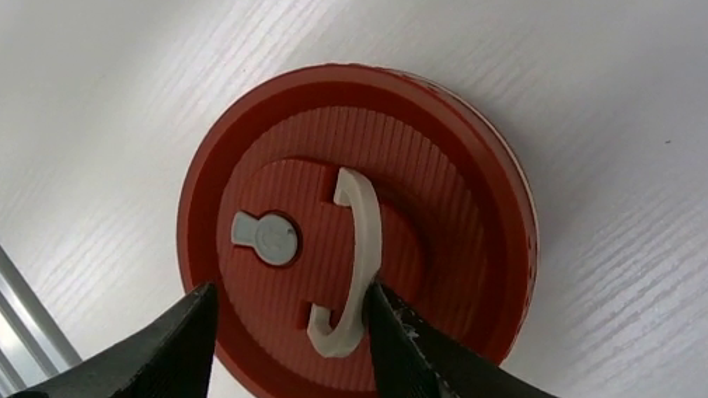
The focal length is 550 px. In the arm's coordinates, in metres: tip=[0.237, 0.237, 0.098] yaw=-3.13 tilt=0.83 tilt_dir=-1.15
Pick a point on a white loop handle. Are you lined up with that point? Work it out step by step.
White loop handle: pixel (355, 194)
Going straight down, the gripper lands at: (319, 273)
Gap right in the image ≈ 0.012 m
Gap up in the image ≈ 0.025 m
Image right, in the arm's axes = (cos(yaw), sin(yaw)) = (cos(-3.13), sin(-3.13)) = (-1.000, -0.012)
Image up, in the arm's axes = (-sin(yaw), cos(yaw)) = (0.012, -1.000)
Move = gap right · image right + gap up · image up = 0.012 · (-1.000, -0.012) + 0.025 · (0.012, -1.000) = (-0.012, -0.025) m
Target = tip + move = (0.237, 0.237) + (-0.012, -0.025) = (0.225, 0.212) m
Distance to move = √((-0.012)² + (-0.025)²) = 0.028 m
Lined up (within 0.02 m)? 0.028 ≥ 0.02, so no
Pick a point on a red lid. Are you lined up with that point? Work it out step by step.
Red lid: pixel (454, 201)
Going straight down, the gripper lands at: (319, 273)
Gap right in the image ≈ 0.039 m
Gap up in the image ≈ 0.024 m
Image right, in the arm's axes = (cos(yaw), sin(yaw)) = (cos(-3.13), sin(-3.13)) = (-1.000, -0.012)
Image up, in the arm's axes = (-sin(yaw), cos(yaw)) = (0.012, -1.000)
Move = gap right · image right + gap up · image up = 0.039 · (-1.000, -0.012) + 0.024 · (0.012, -1.000) = (-0.039, -0.024) m
Target = tip + move = (0.237, 0.237) + (-0.039, -0.024) = (0.198, 0.213) m
Distance to move = √((-0.039)² + (-0.024)²) = 0.046 m
Lined up (within 0.02 m)? 0.046 ≥ 0.02, so no
